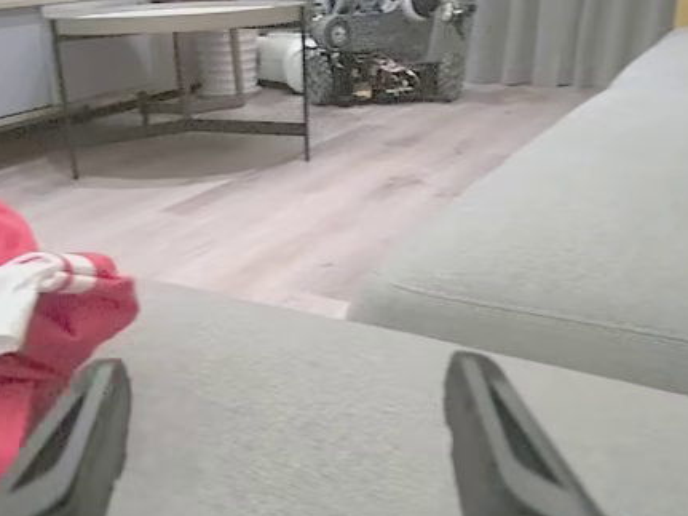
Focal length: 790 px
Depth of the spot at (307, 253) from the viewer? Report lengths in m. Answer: ~1.688 meters
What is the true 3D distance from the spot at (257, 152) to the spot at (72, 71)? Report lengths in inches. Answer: ~27.2 inches
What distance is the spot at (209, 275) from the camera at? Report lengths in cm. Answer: ~156.7 centimeters
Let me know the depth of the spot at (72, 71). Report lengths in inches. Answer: ~103.7 inches
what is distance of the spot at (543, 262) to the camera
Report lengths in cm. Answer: ~64.7 centimeters
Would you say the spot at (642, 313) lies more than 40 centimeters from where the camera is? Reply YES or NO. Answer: YES
